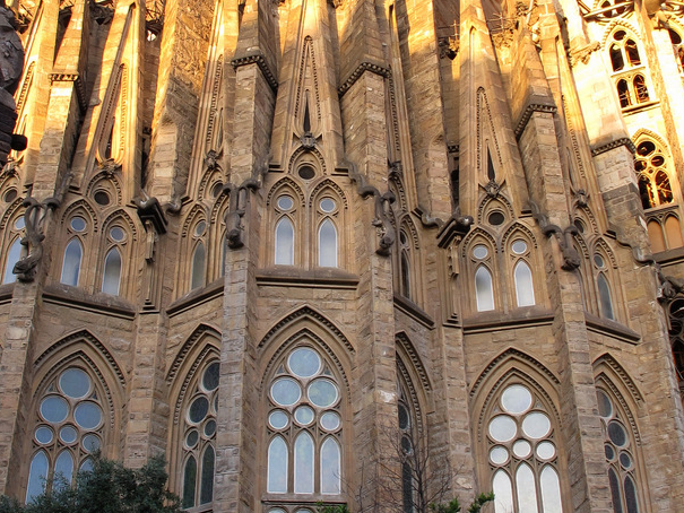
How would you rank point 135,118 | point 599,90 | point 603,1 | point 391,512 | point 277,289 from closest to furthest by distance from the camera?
point 391,512 < point 277,289 < point 135,118 < point 599,90 < point 603,1

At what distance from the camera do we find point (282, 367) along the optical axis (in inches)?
673

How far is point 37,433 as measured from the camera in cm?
1729

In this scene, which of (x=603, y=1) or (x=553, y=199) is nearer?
(x=553, y=199)

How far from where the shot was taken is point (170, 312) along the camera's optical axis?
731 inches

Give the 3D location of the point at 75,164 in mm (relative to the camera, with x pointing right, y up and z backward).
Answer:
(-5389, 1861, -20308)

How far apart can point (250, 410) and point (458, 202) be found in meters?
7.68

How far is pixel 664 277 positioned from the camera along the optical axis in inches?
849

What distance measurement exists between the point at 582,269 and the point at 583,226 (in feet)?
3.64

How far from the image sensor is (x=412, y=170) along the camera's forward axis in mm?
20919

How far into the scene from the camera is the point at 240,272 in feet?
55.9

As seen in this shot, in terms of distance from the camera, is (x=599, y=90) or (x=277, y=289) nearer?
(x=277, y=289)

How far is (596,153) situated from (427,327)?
7.72 meters

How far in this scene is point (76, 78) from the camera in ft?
69.4

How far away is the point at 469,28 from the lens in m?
23.4

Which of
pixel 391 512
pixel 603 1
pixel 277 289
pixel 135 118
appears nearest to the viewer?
pixel 391 512

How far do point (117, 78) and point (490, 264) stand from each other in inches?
352

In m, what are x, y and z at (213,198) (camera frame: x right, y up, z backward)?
(-2.50, 1.13, -19.56)

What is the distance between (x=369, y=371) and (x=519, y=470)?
365 centimetres

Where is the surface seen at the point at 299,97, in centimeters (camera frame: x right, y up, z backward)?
(-85, 315, -2003)

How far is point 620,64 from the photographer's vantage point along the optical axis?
29463 millimetres

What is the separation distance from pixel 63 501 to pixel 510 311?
10.5m

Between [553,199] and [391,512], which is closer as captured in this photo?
[391,512]
